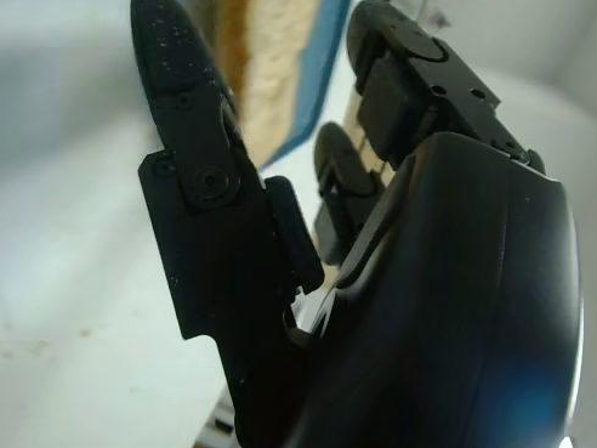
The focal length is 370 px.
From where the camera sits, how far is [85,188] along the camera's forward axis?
14.2 cm

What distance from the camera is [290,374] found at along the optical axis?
68 millimetres

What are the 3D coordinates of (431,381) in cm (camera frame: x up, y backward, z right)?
(-2.2, -5.0, 1.8)

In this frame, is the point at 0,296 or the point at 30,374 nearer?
the point at 0,296

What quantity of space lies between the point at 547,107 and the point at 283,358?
3327 mm

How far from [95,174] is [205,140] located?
89 millimetres

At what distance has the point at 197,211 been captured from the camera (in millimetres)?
73

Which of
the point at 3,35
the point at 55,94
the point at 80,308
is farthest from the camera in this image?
the point at 80,308

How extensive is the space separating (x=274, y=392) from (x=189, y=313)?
21 millimetres

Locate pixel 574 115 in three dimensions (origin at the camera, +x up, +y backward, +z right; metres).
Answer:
(0.809, -2.591, 2.067)

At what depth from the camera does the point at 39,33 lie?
0.103 m

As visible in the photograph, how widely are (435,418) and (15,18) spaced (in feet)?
0.423

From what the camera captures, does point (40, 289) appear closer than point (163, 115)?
No

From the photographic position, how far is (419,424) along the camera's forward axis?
48 millimetres

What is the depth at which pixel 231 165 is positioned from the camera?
76mm

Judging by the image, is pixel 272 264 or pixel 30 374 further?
pixel 30 374

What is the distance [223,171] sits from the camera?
75 mm

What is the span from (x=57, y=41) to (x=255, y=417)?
115 mm

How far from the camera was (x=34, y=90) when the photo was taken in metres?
0.109

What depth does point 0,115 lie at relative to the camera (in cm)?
10.3

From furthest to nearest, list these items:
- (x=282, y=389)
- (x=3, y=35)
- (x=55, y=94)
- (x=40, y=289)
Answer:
(x=40, y=289) > (x=55, y=94) > (x=3, y=35) > (x=282, y=389)

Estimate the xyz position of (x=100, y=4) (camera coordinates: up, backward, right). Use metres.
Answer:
(0.068, -0.115, -0.061)

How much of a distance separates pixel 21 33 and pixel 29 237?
6.5 cm
